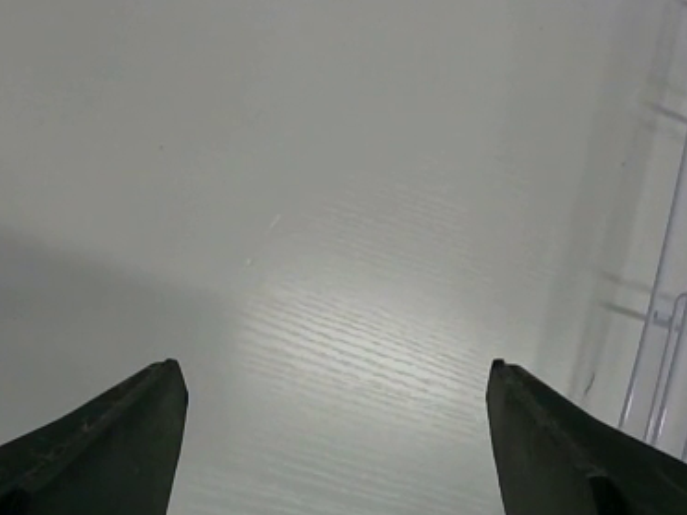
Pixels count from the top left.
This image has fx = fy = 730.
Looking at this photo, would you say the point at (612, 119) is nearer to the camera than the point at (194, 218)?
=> No.
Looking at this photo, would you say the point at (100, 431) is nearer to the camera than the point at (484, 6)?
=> Yes.
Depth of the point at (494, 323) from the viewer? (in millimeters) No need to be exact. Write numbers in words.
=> Three hundred fifty-one millimetres.
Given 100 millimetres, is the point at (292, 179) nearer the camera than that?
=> No.
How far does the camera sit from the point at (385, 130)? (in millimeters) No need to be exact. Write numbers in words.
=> Three hundred forty millimetres.
